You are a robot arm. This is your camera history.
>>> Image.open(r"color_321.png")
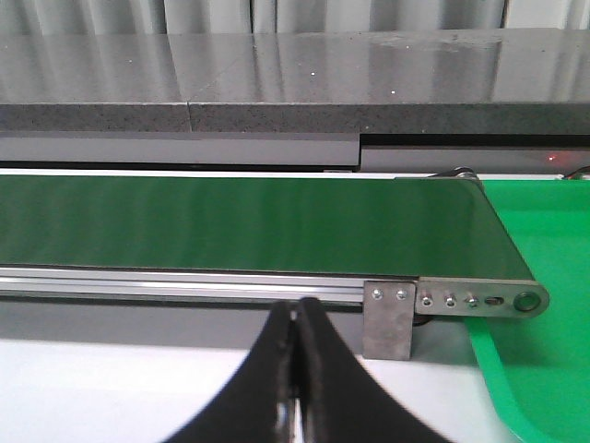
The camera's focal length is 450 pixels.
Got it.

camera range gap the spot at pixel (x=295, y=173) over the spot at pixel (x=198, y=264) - 296 millimetres
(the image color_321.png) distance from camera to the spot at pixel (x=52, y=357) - 345 millimetres
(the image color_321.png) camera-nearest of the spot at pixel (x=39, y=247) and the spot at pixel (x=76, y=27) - the spot at pixel (x=39, y=247)
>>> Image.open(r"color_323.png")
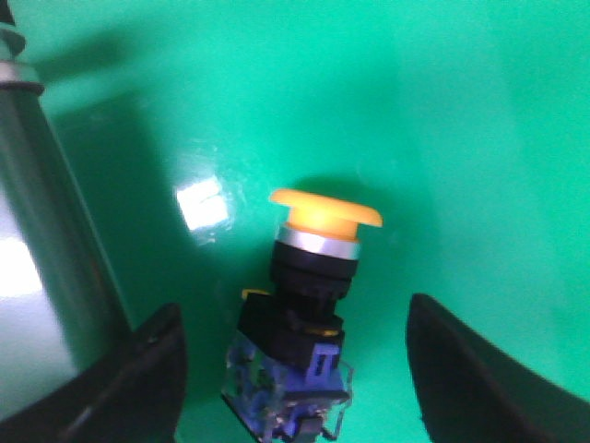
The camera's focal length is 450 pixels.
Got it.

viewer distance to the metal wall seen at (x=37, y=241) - 106 millimetres
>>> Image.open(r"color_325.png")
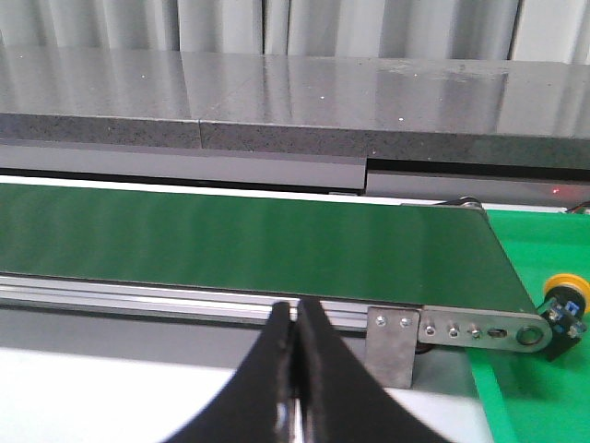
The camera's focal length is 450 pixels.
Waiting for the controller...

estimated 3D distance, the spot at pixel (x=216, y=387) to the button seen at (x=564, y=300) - 275 millimetres
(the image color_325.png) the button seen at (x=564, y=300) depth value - 357 millimetres
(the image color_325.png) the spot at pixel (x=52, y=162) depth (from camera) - 663 millimetres
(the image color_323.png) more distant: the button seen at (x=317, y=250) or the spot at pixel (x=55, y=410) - the button seen at (x=317, y=250)
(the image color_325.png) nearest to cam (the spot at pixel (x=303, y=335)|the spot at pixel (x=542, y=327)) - the spot at pixel (x=303, y=335)
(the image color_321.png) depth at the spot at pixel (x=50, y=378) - 327 millimetres
